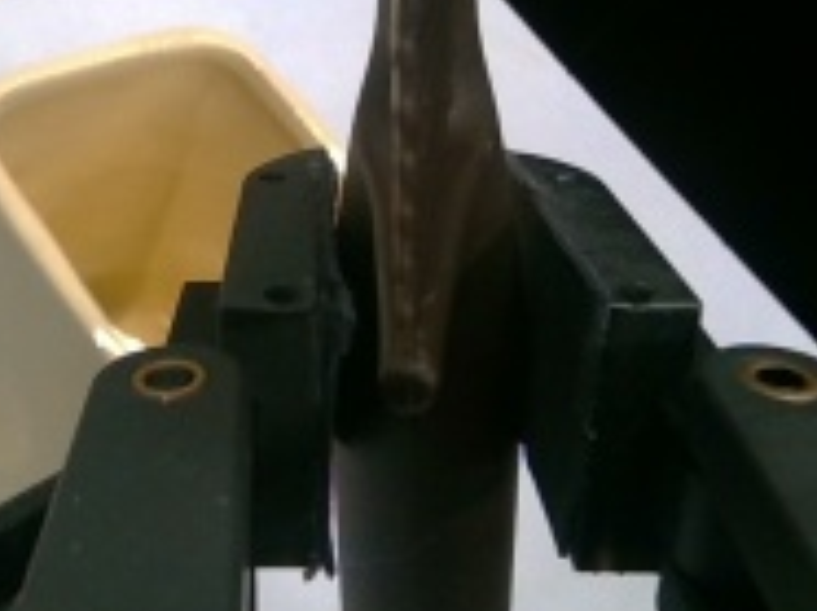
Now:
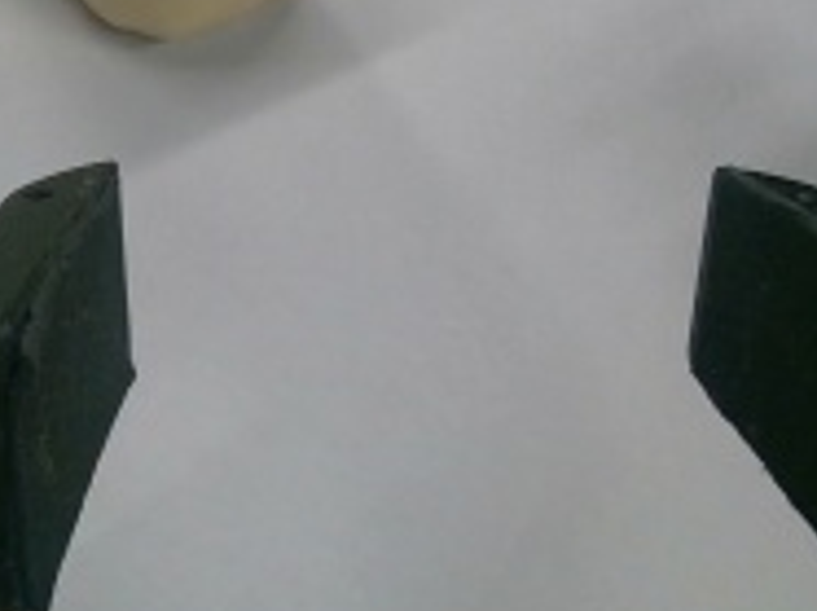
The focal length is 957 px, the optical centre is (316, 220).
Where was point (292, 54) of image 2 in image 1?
hidden
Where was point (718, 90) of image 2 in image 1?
hidden
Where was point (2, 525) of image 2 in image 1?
on the gripper
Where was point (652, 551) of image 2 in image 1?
out of view
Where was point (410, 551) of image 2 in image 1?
out of view
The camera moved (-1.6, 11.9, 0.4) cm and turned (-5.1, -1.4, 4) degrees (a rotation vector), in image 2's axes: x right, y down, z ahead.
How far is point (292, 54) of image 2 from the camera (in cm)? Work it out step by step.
In image 1: hidden, so can't triangulate
Estimated depth: about 27.0 cm
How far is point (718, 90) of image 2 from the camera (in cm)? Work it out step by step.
In image 1: hidden, so can't triangulate
Estimated depth: about 36.2 cm
